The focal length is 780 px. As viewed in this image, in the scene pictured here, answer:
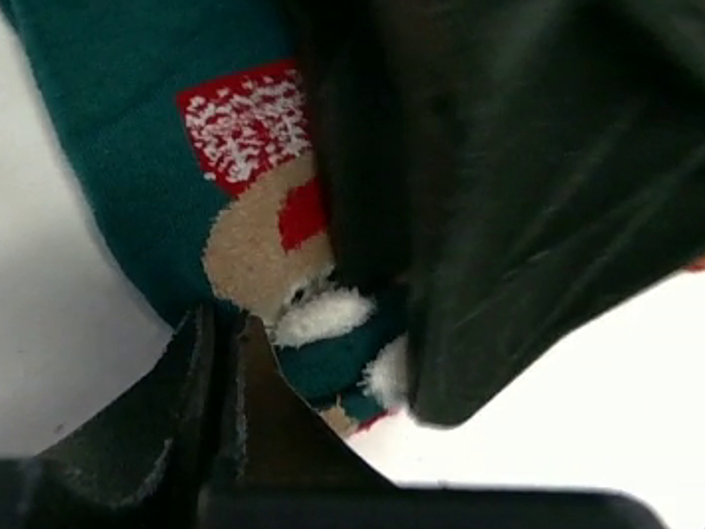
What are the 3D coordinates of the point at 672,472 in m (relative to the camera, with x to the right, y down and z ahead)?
(0.098, 0.064, 0.254)

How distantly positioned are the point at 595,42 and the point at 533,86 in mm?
10

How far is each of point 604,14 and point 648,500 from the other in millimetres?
192

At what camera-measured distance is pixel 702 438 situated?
0.870 feet

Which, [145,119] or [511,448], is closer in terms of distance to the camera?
[145,119]

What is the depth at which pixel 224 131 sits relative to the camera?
14.8 cm

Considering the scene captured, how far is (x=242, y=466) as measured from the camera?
0.076 meters

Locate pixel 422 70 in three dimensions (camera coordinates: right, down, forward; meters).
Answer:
(0.008, -0.023, 0.092)

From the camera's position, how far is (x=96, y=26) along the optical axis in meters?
0.141

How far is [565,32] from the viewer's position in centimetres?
10.0

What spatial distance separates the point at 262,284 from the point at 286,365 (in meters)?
0.018

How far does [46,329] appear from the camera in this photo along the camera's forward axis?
0.139 m

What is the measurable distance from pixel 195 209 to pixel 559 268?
6.6 cm

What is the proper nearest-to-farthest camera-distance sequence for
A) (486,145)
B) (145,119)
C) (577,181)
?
(486,145), (577,181), (145,119)

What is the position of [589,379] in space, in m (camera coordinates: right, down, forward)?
(0.067, 0.033, 0.232)

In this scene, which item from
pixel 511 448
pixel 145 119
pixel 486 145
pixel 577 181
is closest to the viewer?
pixel 486 145

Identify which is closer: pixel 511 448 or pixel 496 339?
pixel 496 339

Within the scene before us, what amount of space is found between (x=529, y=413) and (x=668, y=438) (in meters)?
0.064

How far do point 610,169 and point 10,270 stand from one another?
103 millimetres

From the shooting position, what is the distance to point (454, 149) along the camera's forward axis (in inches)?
3.88

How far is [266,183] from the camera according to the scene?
0.151 m

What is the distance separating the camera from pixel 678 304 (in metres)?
0.262

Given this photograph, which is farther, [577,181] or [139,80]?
[139,80]
